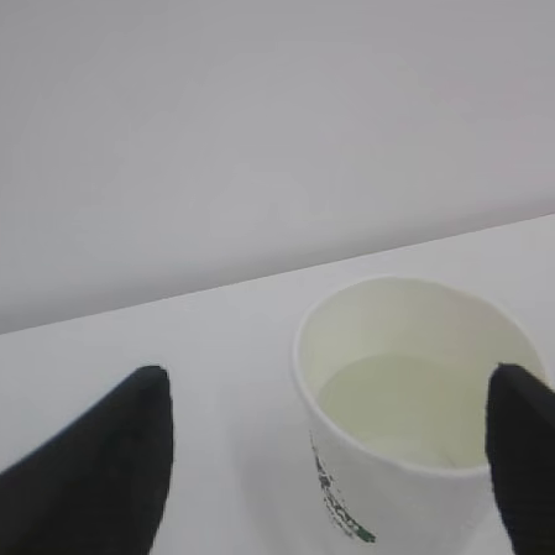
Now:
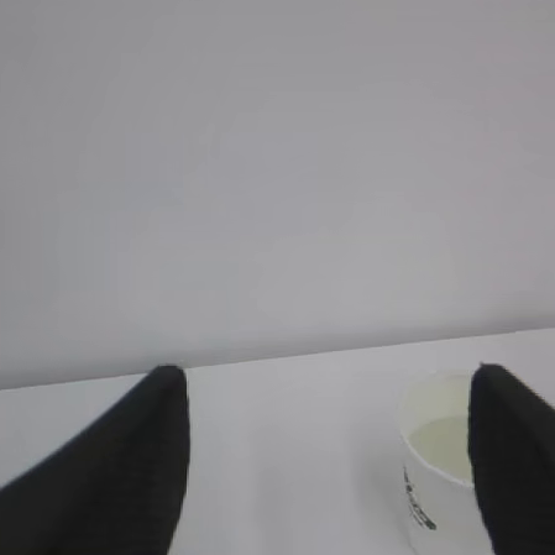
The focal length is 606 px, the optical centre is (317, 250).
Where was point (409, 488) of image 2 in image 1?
[326, 481]
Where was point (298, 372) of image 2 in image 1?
[148, 328]
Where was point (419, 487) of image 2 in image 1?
[338, 477]
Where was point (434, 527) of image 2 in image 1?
[371, 538]
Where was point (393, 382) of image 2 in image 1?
[283, 324]
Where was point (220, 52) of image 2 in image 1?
out of view
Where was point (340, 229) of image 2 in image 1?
[185, 110]
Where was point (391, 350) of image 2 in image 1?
[277, 283]
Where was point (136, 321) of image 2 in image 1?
out of view
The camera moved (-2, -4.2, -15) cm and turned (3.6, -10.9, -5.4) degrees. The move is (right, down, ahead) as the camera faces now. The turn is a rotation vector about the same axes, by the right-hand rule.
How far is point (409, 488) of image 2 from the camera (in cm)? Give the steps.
Same point in image 1: (326, 481)
Lens distortion: small
Without the rotation = (326, 481) rotated by (-3.6, 10.9, 5.4) degrees = (420, 536)
Shift in y = 536 - 488 = 48 px
Pixels from centre = 536 - 250 = 286 px
Depth = (focal length · move down - pixels from centre · move ahead) / shift = (606 · (-4.2) - 286 · (-15)) / 48 = (-2545.2 - (-4290)) / 48 = 1744.8 / 48 = 36.4 cm
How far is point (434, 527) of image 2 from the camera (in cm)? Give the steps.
Same point in image 1: (371, 538)
Lens distortion: small
Without the rotation = (371, 538) rotated by (-3.6, 10.9, 5.4) degrees = (463, 606)
Shift in y = 606 - 527 = 79 px
Pixels from centre = 606 - 250 = 356 px
Depth = (focal length · move down - pixels from centre · move ahead) / shift = (606 · (-4.2) - 356 · (-15)) / 79 = (-2545.2 - (-5340)) / 79 = 2794.8 / 79 = 35.4 cm
